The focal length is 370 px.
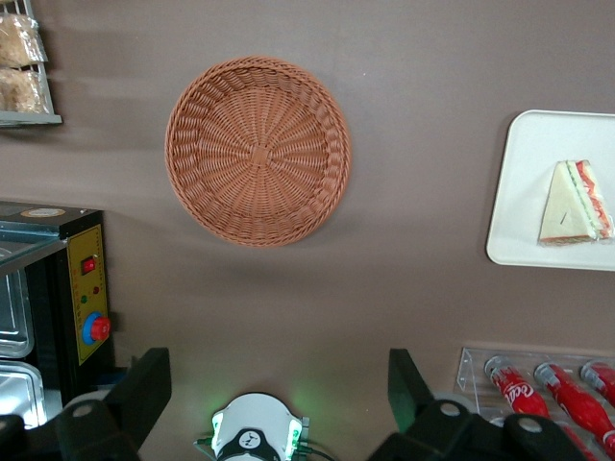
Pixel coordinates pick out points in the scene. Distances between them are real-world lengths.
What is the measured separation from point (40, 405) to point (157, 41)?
2.062ft

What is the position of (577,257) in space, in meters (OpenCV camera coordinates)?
(0.480, 0.040, 0.665)

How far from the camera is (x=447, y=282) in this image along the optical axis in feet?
2.262

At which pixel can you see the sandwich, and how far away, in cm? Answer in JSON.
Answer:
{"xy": [575, 202], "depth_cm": 60.9}

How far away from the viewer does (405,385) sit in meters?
0.120

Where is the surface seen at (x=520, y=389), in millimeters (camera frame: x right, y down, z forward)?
(380, 279, 670)

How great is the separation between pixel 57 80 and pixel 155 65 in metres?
0.168

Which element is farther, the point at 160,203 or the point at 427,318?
the point at 427,318

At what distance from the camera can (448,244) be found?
0.669 metres

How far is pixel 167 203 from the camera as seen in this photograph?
2.184 feet

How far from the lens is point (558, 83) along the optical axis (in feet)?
1.929

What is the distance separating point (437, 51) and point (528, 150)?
222 mm

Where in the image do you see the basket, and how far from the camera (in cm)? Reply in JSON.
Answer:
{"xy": [258, 151], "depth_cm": 62.2}

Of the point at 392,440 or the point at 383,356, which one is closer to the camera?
the point at 392,440

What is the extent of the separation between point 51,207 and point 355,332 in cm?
59.8

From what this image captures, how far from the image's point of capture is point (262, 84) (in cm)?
58.7

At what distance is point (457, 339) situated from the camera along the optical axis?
0.722 meters

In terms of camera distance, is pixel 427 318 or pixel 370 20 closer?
pixel 370 20

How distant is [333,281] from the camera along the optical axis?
2.286 feet
